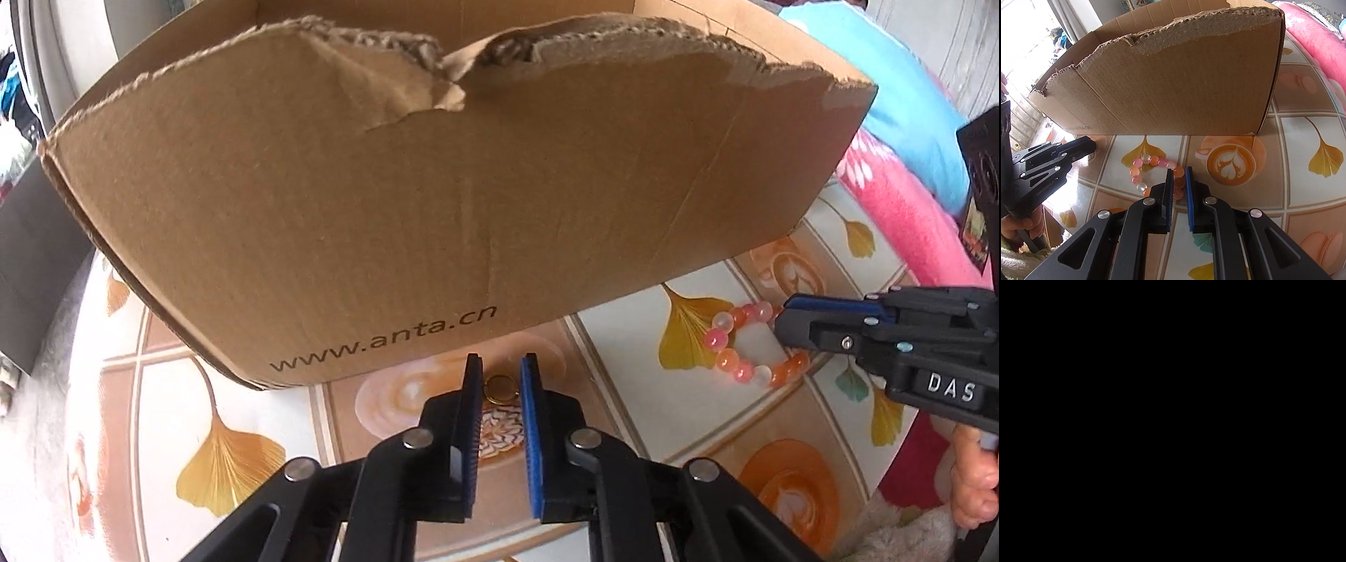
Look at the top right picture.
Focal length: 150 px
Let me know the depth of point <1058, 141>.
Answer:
234 mm
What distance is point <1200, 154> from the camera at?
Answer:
137 mm
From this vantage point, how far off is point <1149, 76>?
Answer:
88 mm
